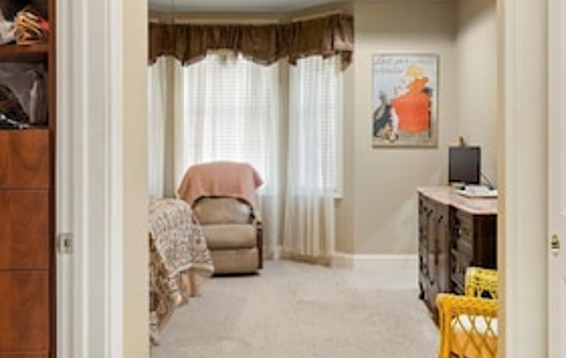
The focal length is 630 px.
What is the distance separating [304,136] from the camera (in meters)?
6.56

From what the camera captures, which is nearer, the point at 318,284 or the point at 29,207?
the point at 29,207

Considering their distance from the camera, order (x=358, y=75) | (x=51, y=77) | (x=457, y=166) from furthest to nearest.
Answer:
(x=358, y=75), (x=457, y=166), (x=51, y=77)

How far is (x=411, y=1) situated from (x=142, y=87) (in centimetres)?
461

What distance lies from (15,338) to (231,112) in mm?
5130

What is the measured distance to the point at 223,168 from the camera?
618cm

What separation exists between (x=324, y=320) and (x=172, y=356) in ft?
3.84

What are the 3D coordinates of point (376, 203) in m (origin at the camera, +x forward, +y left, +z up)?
(6.22, -0.95, -0.24)

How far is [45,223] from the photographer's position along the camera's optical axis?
5.83 feet

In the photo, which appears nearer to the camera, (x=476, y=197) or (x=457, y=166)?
(x=476, y=197)

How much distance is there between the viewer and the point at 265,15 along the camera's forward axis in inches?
266

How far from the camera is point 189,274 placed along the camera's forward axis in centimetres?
497

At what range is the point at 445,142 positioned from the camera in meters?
6.15

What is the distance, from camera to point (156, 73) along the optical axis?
22.0ft

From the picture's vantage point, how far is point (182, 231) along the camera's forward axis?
4.86 metres

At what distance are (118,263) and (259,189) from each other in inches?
187

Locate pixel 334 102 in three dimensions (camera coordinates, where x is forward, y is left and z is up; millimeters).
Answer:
(6349, -534, 790)

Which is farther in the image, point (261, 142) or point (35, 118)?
point (261, 142)

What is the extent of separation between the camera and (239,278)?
5816 mm

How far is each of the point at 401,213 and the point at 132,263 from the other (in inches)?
177

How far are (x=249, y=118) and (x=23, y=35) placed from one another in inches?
195

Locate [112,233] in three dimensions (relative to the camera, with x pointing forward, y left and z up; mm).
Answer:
(1807, 479, -152)

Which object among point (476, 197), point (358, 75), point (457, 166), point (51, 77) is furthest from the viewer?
point (358, 75)
